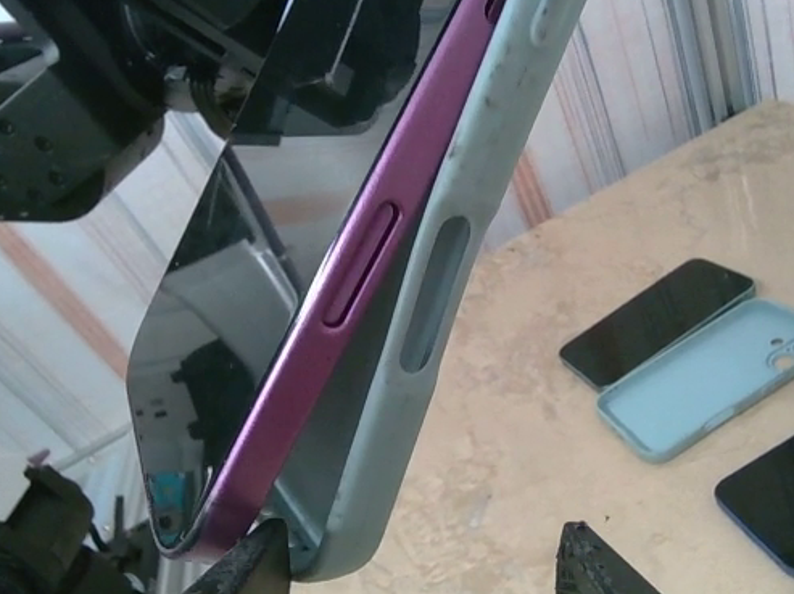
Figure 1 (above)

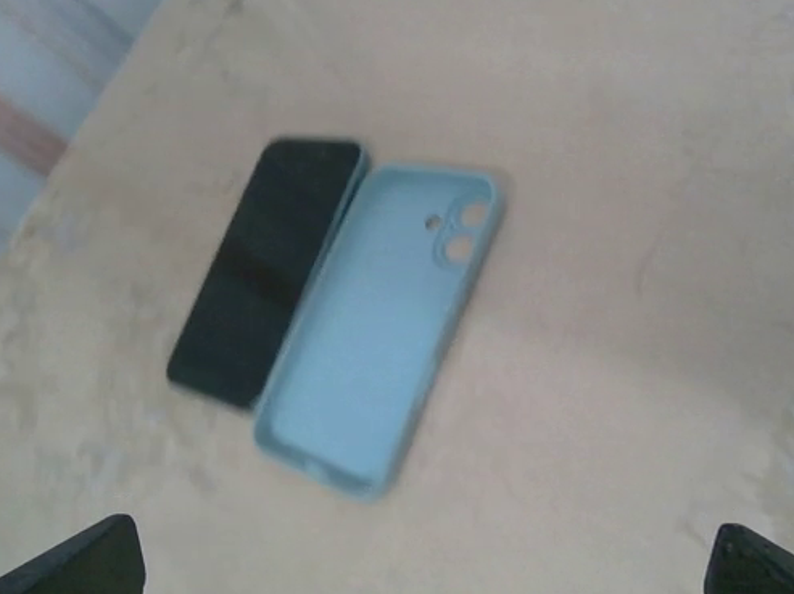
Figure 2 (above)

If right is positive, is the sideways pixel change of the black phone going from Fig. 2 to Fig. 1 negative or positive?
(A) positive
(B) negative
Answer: A
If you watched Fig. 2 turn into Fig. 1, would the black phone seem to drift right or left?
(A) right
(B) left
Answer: A
